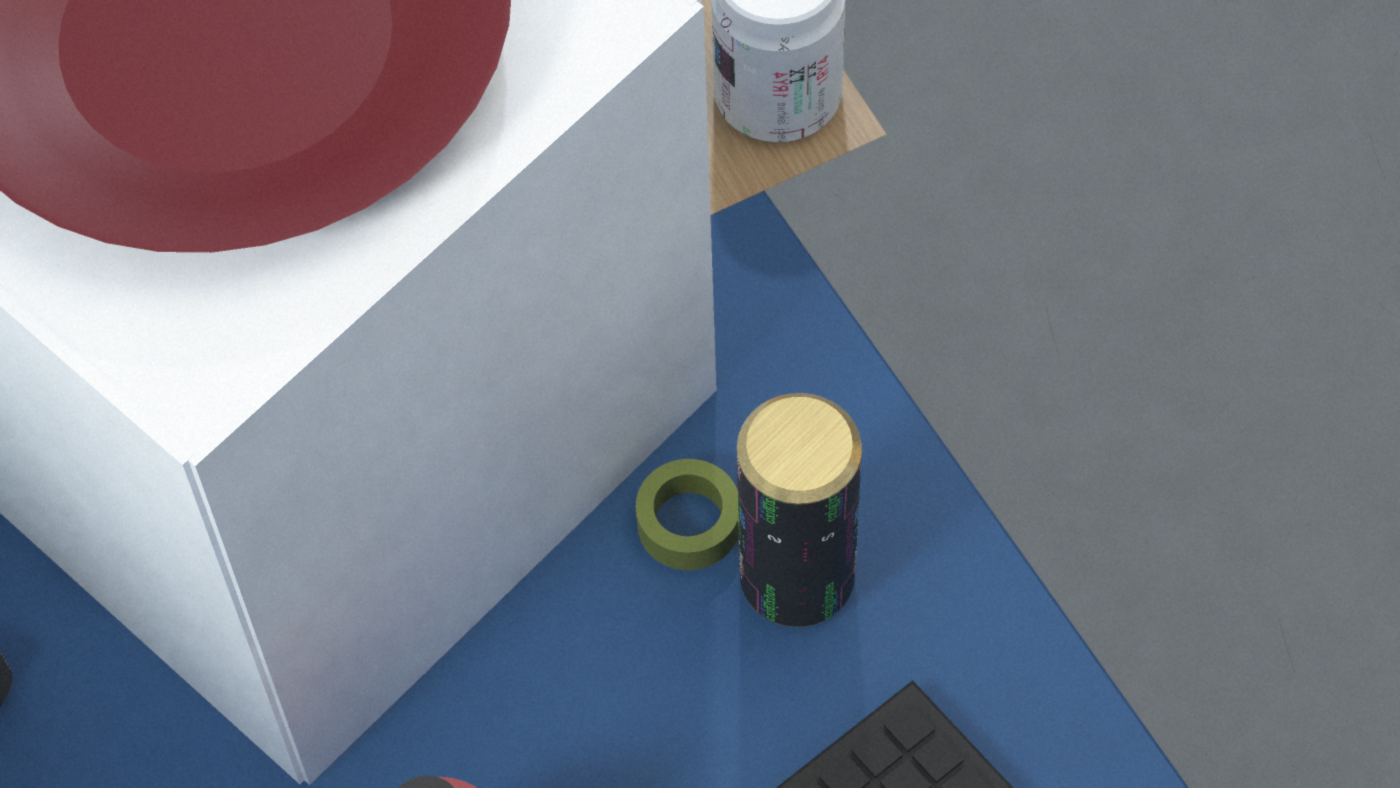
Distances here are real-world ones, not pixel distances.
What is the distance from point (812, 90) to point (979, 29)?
1015mm

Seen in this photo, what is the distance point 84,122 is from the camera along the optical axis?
1.167 metres

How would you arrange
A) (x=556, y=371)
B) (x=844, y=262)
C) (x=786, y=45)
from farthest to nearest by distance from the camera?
(x=844, y=262)
(x=786, y=45)
(x=556, y=371)

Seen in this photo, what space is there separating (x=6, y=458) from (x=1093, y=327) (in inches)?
46.50

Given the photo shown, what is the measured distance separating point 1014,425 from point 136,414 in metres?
1.276

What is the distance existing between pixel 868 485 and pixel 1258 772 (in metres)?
0.828

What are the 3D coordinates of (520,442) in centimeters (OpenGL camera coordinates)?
(-7.7, -2.1, -131.8)

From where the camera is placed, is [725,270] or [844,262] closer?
[725,270]

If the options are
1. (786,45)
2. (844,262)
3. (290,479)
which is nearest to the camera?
(290,479)

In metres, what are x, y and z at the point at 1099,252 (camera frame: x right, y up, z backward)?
(0.310, 0.110, -2.379)

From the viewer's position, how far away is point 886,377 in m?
1.466

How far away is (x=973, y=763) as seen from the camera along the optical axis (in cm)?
135.6

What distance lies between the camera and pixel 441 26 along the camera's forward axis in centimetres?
117.6

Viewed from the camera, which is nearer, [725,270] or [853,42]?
[725,270]

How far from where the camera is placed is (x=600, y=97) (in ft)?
3.848

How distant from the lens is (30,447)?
1.279m

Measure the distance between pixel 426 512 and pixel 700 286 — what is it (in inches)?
6.75

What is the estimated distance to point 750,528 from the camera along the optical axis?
133.4cm

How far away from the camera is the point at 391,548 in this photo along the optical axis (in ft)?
4.203

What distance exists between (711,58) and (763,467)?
332 millimetres

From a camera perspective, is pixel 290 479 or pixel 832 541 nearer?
pixel 290 479

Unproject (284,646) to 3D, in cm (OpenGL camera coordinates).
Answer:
(-17.0, -10.4, -125.8)

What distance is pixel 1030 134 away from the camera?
2433mm
